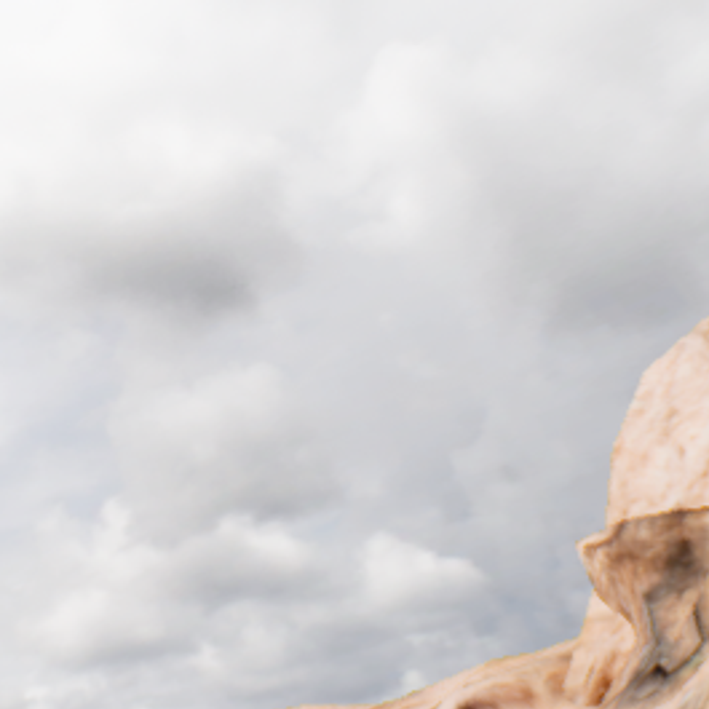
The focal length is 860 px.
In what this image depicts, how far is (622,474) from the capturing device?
1769 inches

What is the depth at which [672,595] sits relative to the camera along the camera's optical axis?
3755 cm

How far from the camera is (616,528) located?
41.9m

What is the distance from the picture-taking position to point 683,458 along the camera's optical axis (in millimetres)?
42507

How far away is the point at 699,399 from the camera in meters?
43.2

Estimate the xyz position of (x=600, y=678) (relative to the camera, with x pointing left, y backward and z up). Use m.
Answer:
(-9.09, -40.69, -12.36)

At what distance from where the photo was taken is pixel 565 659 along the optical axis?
43.9m

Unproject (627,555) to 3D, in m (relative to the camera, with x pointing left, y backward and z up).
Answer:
(-10.22, -39.89, -7.41)

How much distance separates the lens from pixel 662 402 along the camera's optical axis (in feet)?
148

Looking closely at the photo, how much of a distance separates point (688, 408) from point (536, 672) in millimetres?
13498

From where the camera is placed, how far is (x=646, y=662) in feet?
124

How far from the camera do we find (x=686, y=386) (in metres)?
44.4

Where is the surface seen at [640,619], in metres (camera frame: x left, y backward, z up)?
(-10.39, -39.32, -9.66)
